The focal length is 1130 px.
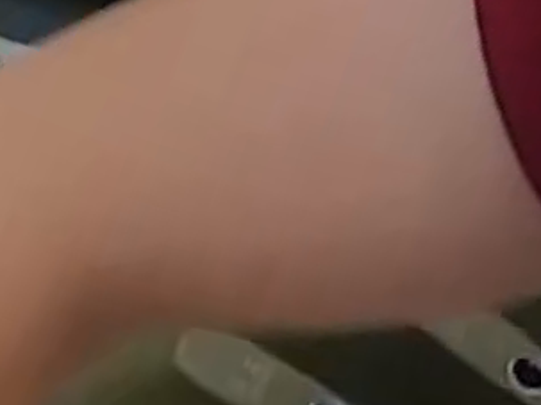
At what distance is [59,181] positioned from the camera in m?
0.214

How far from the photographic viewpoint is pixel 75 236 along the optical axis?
214mm

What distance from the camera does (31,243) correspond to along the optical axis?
213 mm

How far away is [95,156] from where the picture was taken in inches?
8.39

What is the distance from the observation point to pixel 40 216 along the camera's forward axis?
0.214m

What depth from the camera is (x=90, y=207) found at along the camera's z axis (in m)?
0.214

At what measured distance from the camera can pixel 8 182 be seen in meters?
0.215
